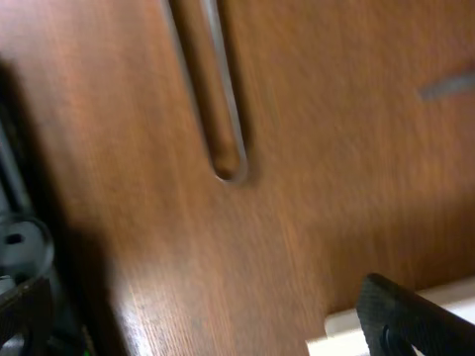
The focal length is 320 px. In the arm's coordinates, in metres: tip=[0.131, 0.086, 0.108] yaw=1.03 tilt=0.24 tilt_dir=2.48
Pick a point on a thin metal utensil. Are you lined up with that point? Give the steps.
Thin metal utensil: pixel (211, 14)
Going straight down, the gripper lands at: (202, 189)
Gap right in the picture ≈ 0.004 m
Gap up in the picture ≈ 0.108 m
Picture right, in the arm's axes = (cos(yaw), sin(yaw)) = (cos(1.03), sin(1.03)) = (0.515, 0.857)
Picture up, in the arm's axes = (-sin(yaw), cos(yaw)) = (-0.857, 0.515)
Move = gap right × picture right + gap up × picture up = 0.004 × (0.515, 0.857) + 0.108 × (-0.857, 0.515) = (-0.090, 0.059) m
Goal = tip + move = (0.131, 0.086) + (-0.090, 0.059) = (0.041, 0.145) m
Distance to move = √((-0.090)² + 0.059²) = 0.108 m
Lined up (within 0.02 m)? 0.108 ≥ 0.02, so no
